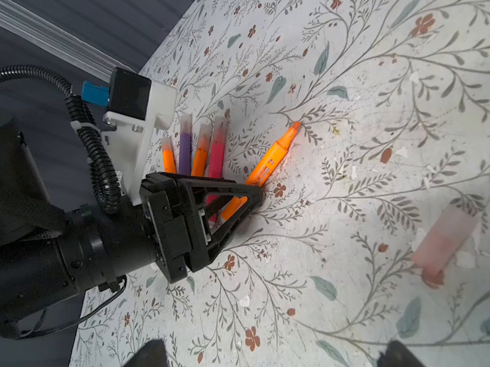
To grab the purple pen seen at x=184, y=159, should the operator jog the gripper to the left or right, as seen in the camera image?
left
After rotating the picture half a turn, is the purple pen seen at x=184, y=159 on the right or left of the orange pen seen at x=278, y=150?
right
